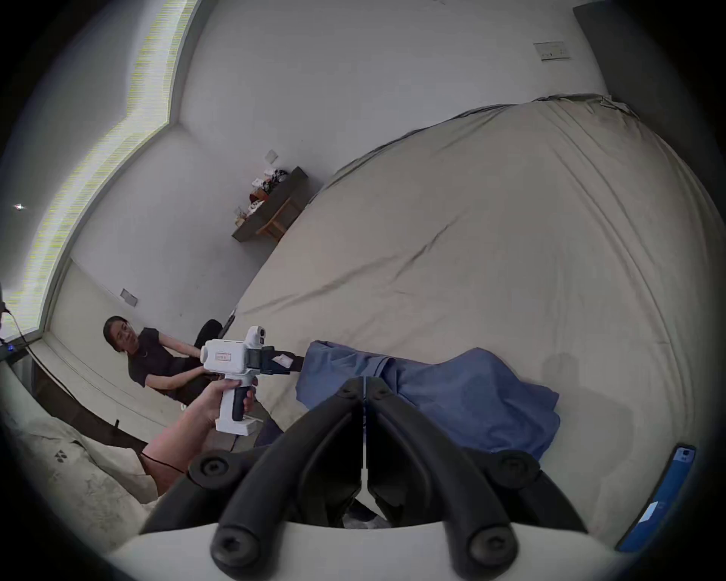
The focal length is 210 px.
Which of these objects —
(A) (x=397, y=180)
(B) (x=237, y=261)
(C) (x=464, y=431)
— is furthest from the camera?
(B) (x=237, y=261)

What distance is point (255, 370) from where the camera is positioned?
1.220ft

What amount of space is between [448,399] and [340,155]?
1.681 m

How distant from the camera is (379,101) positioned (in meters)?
0.948

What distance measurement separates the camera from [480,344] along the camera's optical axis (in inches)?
10.60

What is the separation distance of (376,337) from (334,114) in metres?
1.468

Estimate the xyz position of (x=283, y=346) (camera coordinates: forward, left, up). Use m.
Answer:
(0.561, 0.220, -0.154)

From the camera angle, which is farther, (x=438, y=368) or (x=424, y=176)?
(x=424, y=176)

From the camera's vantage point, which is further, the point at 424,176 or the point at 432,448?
the point at 424,176

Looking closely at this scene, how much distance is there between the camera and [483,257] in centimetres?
34.3

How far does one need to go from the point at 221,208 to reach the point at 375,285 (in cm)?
238.2

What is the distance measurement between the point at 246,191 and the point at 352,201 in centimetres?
186.6

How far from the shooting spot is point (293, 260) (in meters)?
0.912

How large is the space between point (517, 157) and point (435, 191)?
0.893 feet

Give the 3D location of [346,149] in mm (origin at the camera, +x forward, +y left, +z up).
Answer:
(1351, 118, 1031)

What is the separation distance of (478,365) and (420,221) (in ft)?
1.275

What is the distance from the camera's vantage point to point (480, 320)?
0.289 meters

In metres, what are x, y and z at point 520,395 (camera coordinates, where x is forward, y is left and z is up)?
(0.183, -0.181, -0.120)

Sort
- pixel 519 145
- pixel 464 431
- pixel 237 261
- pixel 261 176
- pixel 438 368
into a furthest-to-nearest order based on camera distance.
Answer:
pixel 237 261, pixel 261 176, pixel 519 145, pixel 438 368, pixel 464 431

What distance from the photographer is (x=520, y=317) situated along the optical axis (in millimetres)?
249

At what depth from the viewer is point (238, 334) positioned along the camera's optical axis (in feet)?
2.787

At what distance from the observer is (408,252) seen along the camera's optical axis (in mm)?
473

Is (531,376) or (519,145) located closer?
(531,376)
